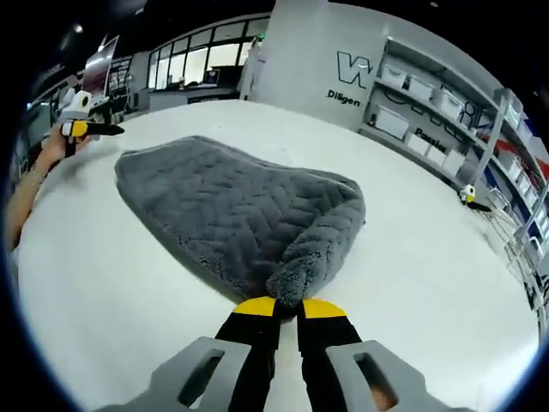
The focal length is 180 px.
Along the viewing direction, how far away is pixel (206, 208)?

177 mm

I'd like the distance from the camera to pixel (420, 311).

136 mm

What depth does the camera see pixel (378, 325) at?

125 mm

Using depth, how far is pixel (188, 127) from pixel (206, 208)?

378 mm

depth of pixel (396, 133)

1648 mm

